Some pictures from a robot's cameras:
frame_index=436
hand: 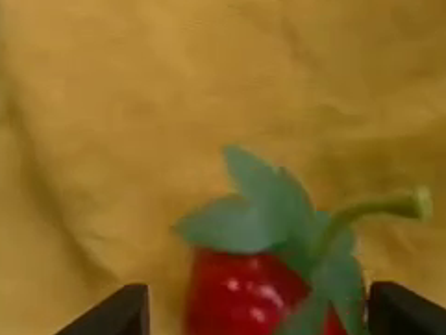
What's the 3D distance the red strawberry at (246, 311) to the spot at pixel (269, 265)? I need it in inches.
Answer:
0.3 inches
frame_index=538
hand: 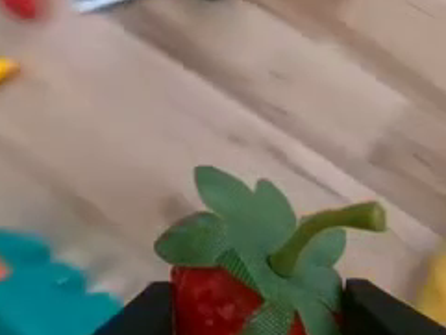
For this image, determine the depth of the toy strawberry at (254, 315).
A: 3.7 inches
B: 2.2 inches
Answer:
A
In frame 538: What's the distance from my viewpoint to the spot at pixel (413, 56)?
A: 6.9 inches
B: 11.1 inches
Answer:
B
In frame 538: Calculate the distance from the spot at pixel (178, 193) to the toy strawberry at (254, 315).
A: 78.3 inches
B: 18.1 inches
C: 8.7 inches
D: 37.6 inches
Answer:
C
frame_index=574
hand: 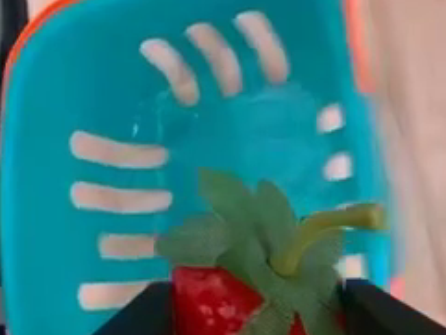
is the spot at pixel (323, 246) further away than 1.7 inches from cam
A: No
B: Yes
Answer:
B
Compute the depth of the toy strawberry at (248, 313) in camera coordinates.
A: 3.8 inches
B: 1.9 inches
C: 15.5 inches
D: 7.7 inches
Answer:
A
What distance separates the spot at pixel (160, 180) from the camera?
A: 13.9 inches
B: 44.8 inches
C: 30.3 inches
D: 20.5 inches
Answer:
A
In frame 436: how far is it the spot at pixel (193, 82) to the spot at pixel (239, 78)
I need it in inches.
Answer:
0.3 inches
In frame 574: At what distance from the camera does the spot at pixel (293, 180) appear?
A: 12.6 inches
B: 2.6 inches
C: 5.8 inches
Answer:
A
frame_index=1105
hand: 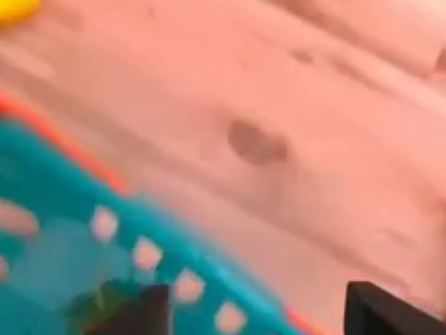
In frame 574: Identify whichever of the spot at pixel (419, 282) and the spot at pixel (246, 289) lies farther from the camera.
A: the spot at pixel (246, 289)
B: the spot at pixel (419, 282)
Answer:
B
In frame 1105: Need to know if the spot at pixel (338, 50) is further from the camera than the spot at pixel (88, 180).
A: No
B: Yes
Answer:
B
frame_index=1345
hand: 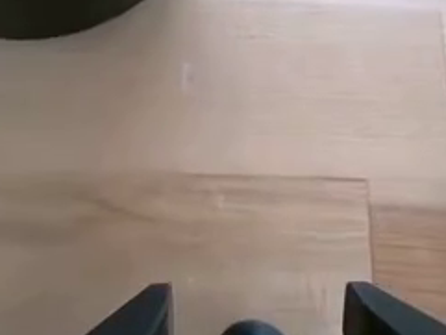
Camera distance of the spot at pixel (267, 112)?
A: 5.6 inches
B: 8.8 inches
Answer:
A
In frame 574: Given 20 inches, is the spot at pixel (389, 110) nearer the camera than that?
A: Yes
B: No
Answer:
A
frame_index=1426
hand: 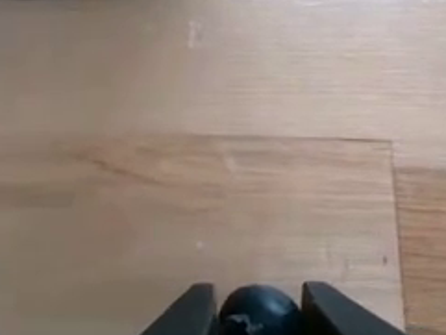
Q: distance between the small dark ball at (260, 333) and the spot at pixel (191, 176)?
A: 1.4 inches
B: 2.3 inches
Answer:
A
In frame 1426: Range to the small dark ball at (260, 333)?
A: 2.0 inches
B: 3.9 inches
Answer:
B
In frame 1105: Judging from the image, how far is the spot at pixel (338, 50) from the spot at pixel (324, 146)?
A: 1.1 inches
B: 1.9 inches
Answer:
B
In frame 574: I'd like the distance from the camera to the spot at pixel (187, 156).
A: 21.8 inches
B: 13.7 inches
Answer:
B
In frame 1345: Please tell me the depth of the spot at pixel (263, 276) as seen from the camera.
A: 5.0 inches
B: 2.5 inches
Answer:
A
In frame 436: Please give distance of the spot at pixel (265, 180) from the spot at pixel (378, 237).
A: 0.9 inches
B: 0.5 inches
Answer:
A
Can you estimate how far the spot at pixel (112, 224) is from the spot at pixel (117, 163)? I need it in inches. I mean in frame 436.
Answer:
0.4 inches
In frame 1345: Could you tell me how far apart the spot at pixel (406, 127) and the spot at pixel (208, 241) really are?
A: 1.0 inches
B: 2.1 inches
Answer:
B
